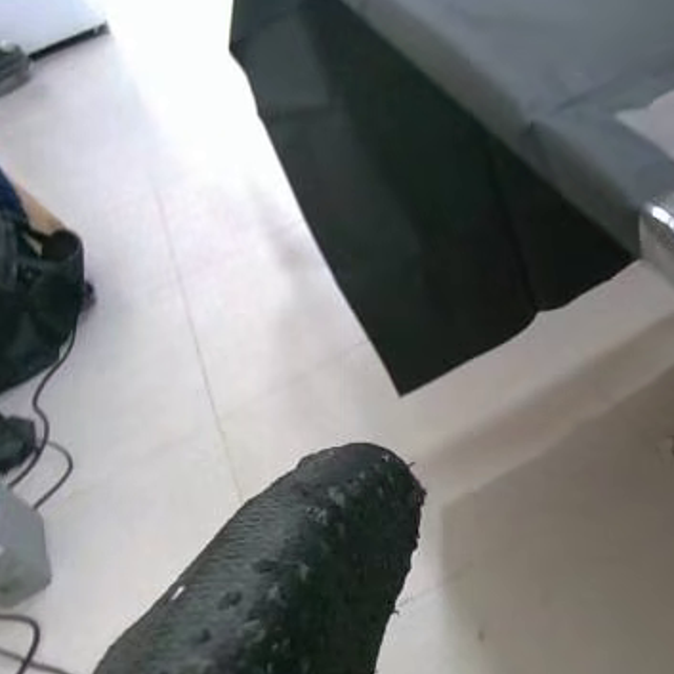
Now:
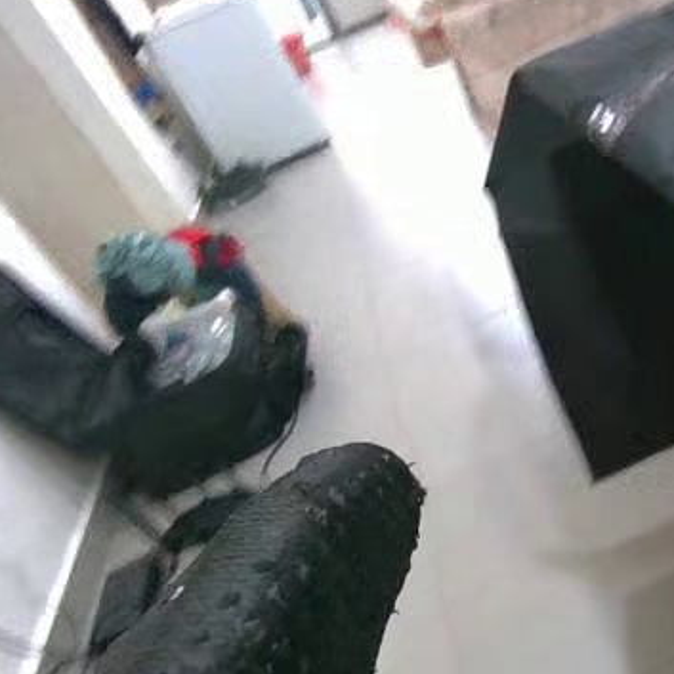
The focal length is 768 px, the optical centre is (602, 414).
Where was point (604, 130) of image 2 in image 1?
out of view
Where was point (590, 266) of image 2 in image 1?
[360, 144]
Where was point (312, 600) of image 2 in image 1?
on the gripper
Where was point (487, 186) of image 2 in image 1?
[232, 49]
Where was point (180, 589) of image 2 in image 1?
on the gripper
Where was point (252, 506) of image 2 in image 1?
on the gripper
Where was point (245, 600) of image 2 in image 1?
on the gripper
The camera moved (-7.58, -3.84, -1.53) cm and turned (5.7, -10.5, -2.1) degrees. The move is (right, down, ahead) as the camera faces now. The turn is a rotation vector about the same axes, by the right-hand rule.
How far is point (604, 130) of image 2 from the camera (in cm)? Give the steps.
Same point in image 1: out of view, so can't triangulate
Depth by eye ≈ 52.0 cm
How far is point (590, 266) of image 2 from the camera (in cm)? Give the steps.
Same point in image 1: (360, 144)
Lens distortion: small
Without the rotation = (360, 144) rotated by (-5.7, 10.5, 2.1) degrees = (520, 230)
Disparity in x = 520 − 590 = -70 px
Pixels from centre = 520 − 602 = -82 px
Depth = (focal length × move right − pixels from centre × move ahead) / disparity = (768 × (-7.58) − (-82) × (-1.53)) / (-70) = (-5821.44 − 125.46) / (-70) = -5946.9 / (-70) = 85.0 cm
